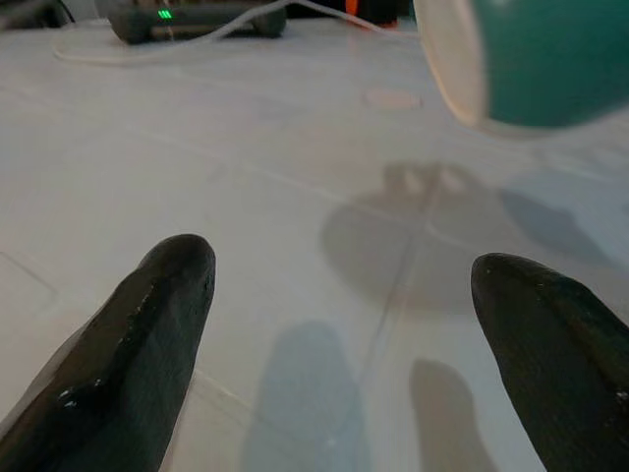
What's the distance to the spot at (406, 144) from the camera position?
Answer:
26.1 cm.
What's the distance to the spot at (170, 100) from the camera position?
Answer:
31.7 cm.
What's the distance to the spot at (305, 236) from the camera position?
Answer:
18.3 cm.
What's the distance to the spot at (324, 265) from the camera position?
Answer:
16.8 cm.
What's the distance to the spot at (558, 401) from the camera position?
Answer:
6.7 cm.
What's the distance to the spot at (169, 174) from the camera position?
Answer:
22.4 cm.
